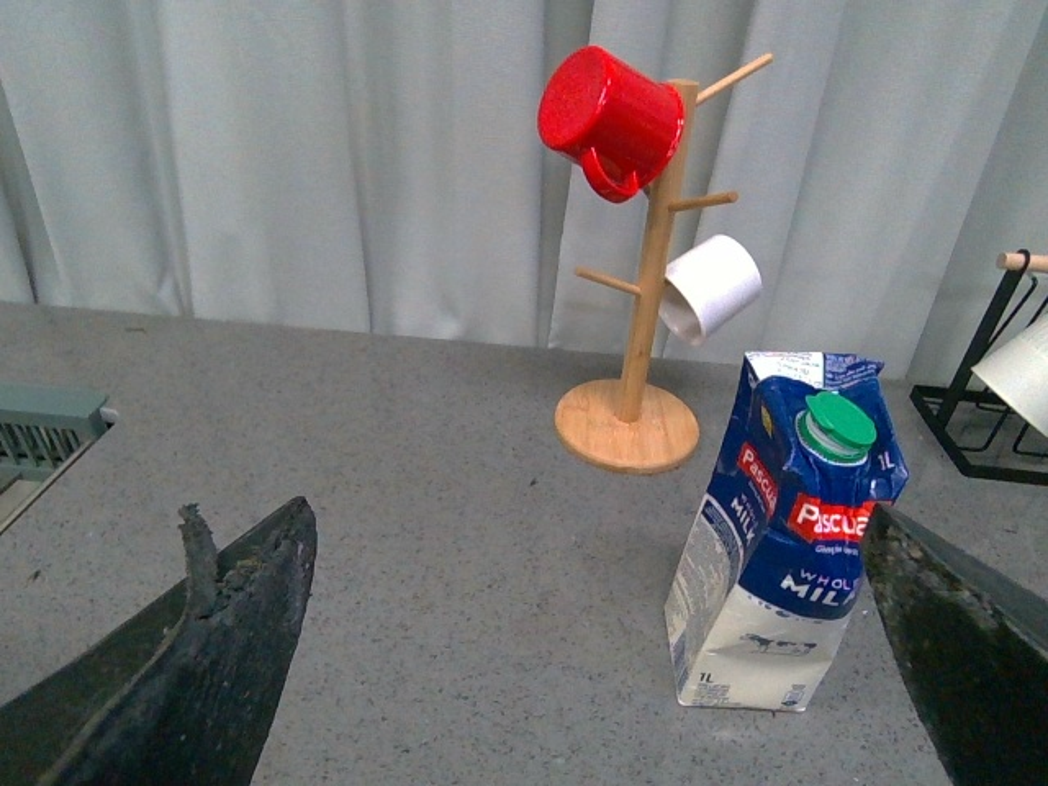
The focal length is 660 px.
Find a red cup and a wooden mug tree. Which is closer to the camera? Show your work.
Red cup: pixel (613, 118), depth ~ 39.8 cm
Wooden mug tree: pixel (624, 424), depth ~ 58.6 cm
Compare the depths: 39.8 < 58.6
Closer to the camera: red cup
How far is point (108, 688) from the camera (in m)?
0.06
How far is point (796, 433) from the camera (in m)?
0.28
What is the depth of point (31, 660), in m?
0.38
